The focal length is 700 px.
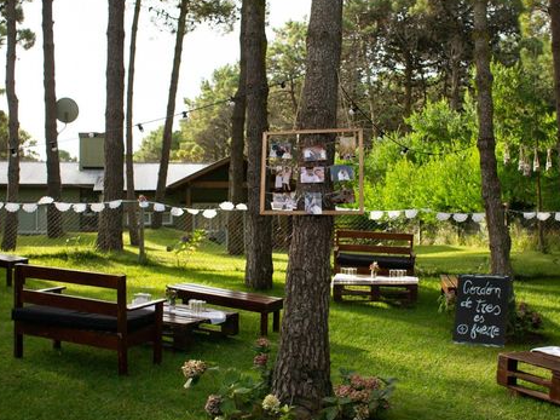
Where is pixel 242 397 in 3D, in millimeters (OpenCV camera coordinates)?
(-284, 1424, 5319)

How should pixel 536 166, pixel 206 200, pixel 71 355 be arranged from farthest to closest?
pixel 206 200
pixel 536 166
pixel 71 355

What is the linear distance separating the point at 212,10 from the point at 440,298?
15.8 metres

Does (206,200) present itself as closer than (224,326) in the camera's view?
No

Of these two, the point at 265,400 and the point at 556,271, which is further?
the point at 556,271

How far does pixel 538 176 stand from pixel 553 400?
12979 mm

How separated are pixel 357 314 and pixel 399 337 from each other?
1.47m

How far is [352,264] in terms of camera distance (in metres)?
12.4

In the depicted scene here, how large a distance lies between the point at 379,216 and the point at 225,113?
35943mm

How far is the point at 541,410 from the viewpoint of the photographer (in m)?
5.85

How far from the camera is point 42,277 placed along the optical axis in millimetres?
7039

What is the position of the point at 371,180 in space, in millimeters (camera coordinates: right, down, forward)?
(3788, -1195, 28683)

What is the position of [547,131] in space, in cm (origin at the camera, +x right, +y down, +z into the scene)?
(753, -222, 1941)

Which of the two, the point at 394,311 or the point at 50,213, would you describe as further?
the point at 50,213

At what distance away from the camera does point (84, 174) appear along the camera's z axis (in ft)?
112

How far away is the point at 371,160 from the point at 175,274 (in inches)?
695

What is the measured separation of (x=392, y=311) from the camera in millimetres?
10439

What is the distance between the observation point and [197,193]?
31.0m

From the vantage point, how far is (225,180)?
29766mm

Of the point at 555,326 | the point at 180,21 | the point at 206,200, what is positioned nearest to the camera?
the point at 555,326

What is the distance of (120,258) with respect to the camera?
14.4 m

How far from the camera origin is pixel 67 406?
5.70 meters

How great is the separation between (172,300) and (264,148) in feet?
9.65
